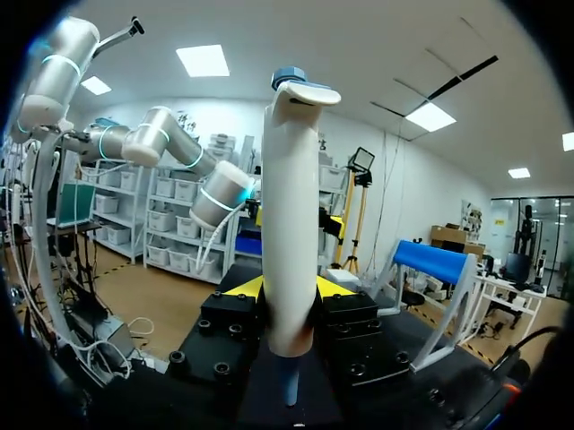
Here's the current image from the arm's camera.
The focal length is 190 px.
[request] Which is the closer of the two, the spot at pixel column 386, row 171 or the spot at pixel column 353, row 80?
Options: the spot at pixel column 386, row 171 | the spot at pixel column 353, row 80
[reply] the spot at pixel column 353, row 80
[request] For this image, determine the depth of the spot at pixel column 256, row 128.
Options: 2.5 m | 3.8 m
[reply] 2.5 m
[request] Seen from the camera, which is farther off, the spot at pixel column 200, row 105 or the spot at pixel column 404, row 143?
Options: the spot at pixel column 404, row 143 | the spot at pixel column 200, row 105
[reply] the spot at pixel column 404, row 143
[request] Find the distance between the spot at pixel column 359, row 145 and the camera.
Options: 0.4 m | 2.7 m | 0.8 m | 1.5 m
[reply] 2.7 m
